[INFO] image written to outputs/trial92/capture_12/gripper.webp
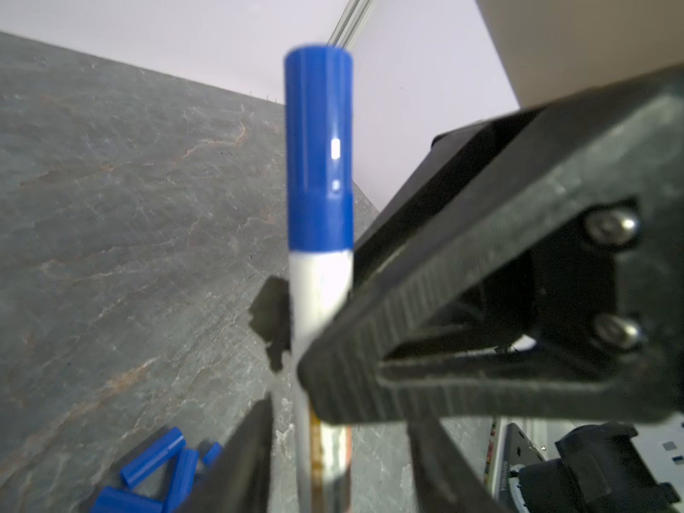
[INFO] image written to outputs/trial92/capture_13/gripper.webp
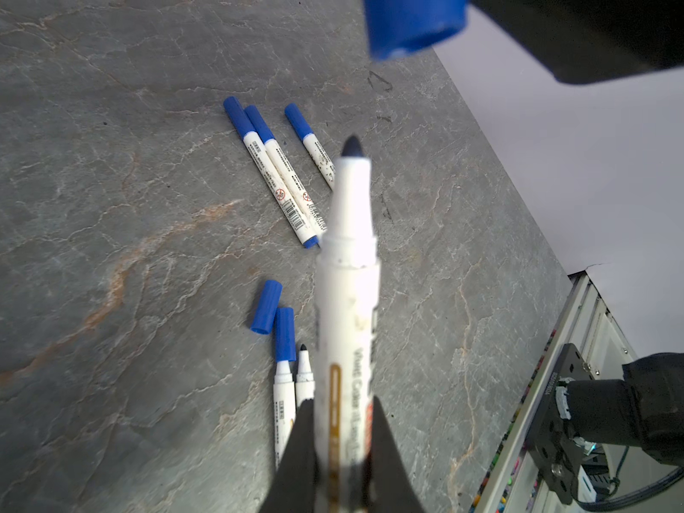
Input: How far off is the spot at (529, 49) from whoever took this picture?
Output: 6.3 cm
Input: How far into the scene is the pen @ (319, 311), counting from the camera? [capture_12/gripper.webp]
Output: 6.1 cm
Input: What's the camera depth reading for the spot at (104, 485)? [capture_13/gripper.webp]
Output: 13.6 cm
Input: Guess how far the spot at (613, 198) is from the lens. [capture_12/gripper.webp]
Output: 5.1 cm
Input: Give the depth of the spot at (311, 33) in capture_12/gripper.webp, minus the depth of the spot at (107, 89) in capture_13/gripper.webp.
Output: 42.2 cm
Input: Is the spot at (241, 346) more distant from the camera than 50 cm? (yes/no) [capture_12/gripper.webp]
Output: No
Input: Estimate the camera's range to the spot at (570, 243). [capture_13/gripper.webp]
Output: 56.6 cm
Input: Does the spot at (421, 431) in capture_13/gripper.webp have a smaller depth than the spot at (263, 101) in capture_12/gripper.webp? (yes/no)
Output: Yes
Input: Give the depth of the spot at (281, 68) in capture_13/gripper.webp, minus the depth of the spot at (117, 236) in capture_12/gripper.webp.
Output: 5.0 cm
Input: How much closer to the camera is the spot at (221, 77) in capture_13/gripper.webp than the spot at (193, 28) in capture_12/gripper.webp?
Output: 19.9 cm
